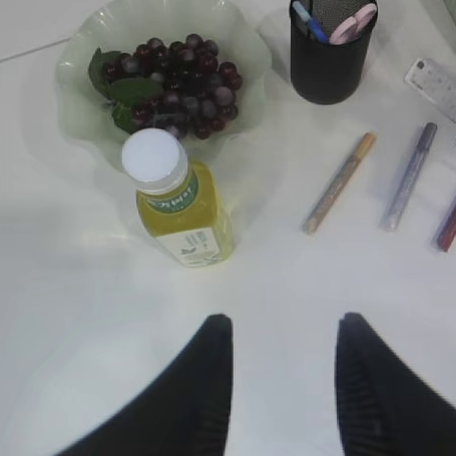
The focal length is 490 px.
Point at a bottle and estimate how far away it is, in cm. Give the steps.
Pixel: (181, 213)
Edge pixels: (139, 212), (214, 182)
Apparent span = √((214 − 139)² + (212 − 182)²) = 81 px
True span ≈ 6.0 cm
Distance = focal length × true span ÷ apparent span = 490 × 6.0 ÷ 81 = 36.3 cm
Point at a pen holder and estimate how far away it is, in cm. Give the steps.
Pixel: (325, 69)
Edge pixels: (291, 49), (367, 49)
Apparent span = 367 − 291 = 76 px
True span ≈ 7.5 cm
Distance = focal length × true span ÷ apparent span = 490 × 7.5 ÷ 76 = 48.4 cm
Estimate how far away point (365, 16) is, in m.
0.45
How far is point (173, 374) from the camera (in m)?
0.09
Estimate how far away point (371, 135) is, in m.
0.53
